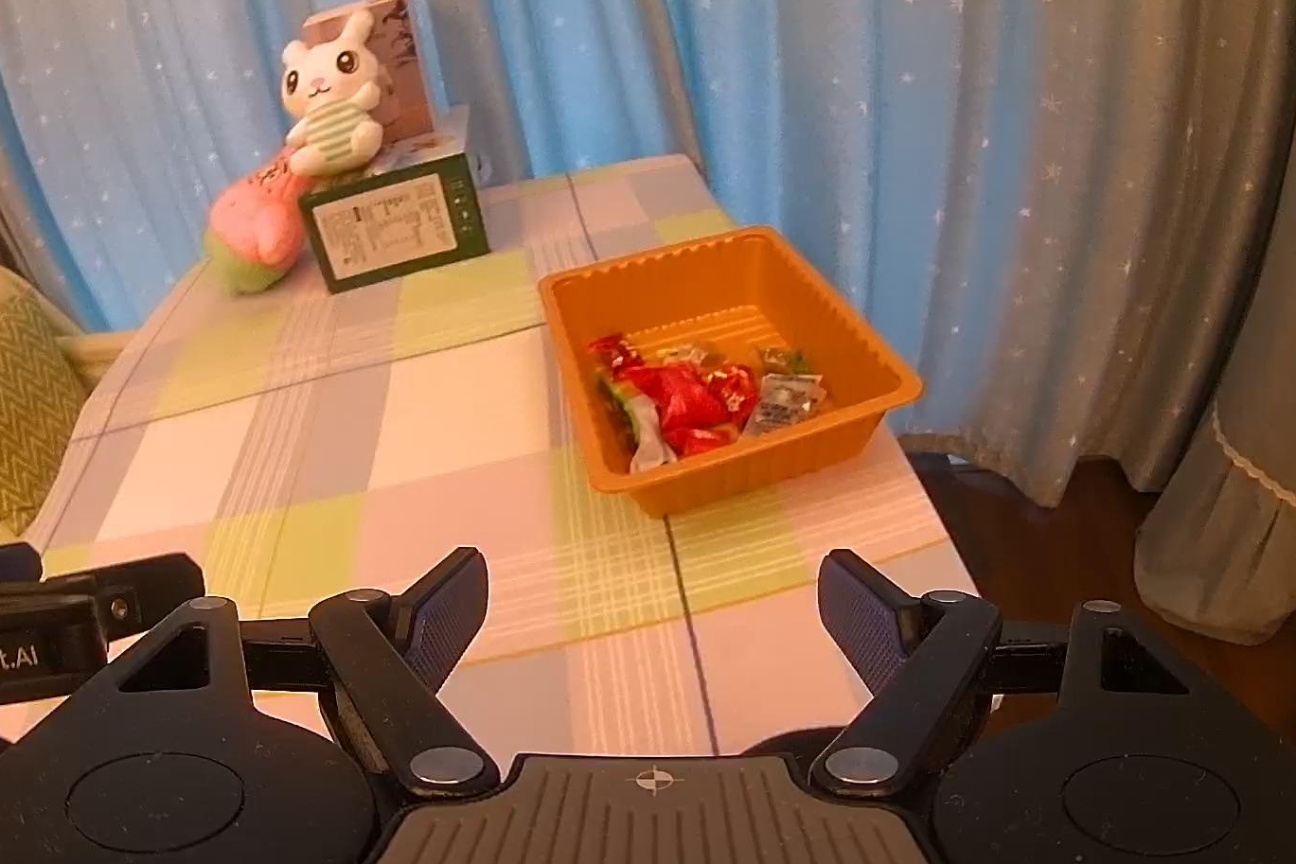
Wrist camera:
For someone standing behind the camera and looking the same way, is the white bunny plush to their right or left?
left
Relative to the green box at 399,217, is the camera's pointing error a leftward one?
no
